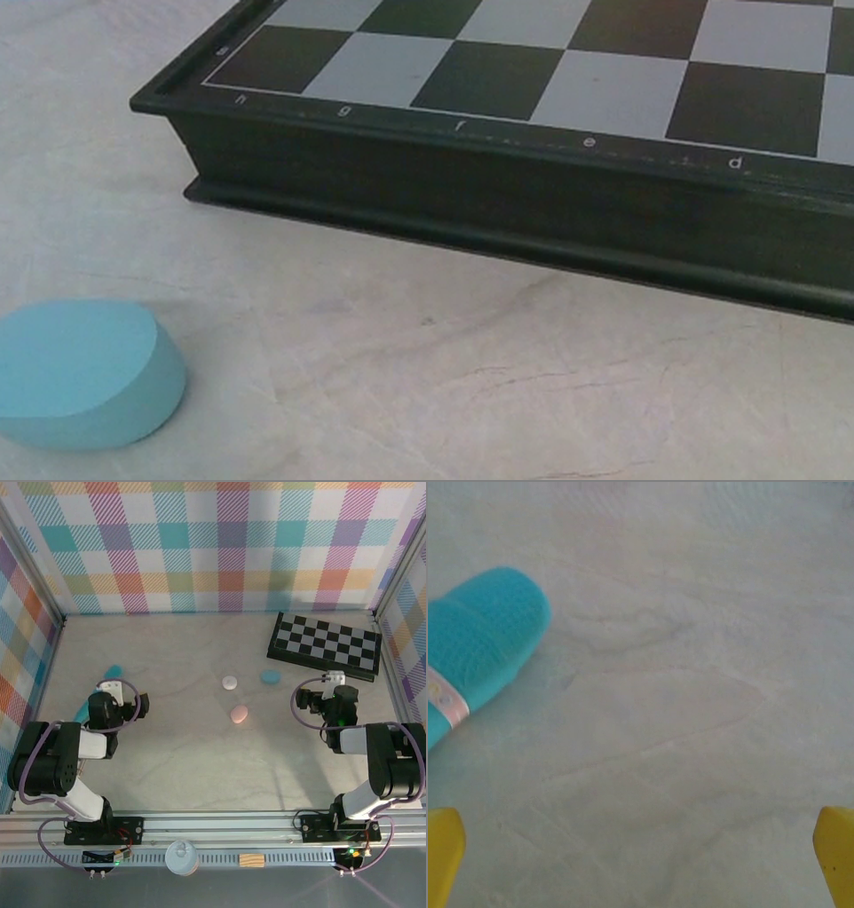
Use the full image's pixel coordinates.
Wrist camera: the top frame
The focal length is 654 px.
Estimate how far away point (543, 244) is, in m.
0.21
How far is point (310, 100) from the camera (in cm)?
21.3
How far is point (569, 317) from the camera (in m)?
0.20
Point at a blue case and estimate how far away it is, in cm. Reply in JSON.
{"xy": [72, 375], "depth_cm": 17.4}
